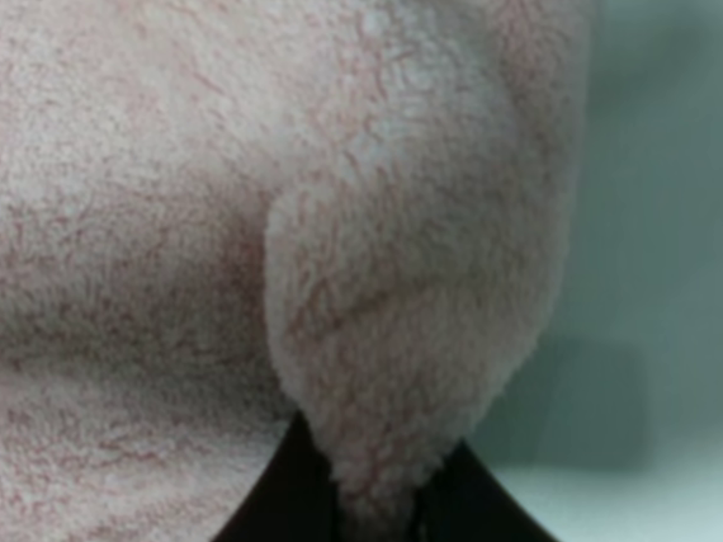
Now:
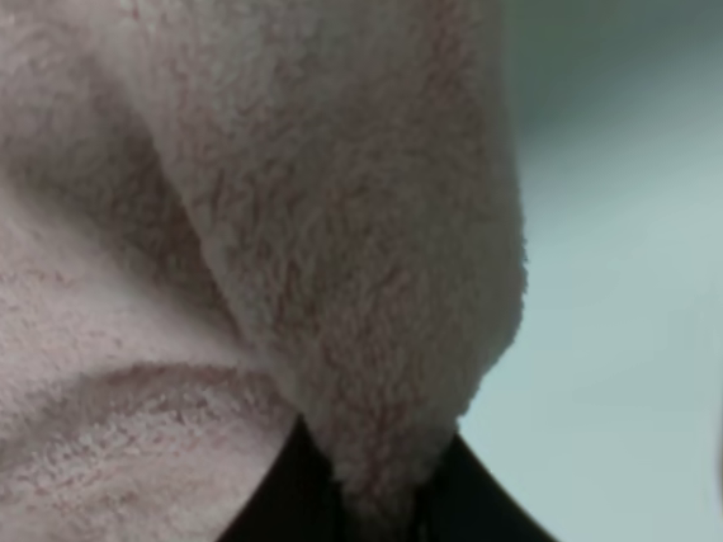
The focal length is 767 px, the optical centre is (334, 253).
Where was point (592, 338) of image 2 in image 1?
out of view
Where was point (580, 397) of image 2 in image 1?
out of view
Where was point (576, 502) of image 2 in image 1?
out of view
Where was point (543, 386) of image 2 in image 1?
out of view
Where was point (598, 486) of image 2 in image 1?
out of view
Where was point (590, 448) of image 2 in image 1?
out of view
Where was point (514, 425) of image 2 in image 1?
out of view
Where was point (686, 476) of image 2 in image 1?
out of view
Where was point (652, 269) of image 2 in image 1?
out of view
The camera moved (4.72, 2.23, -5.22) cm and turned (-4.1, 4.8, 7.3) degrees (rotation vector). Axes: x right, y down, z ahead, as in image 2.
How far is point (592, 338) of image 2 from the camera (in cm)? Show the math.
Same point in image 1: out of view, so can't triangulate
Estimated depth ≈ 18.0 cm
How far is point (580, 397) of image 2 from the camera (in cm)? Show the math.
Same point in image 1: out of view, so can't triangulate
Estimated depth ≈ 18.4 cm
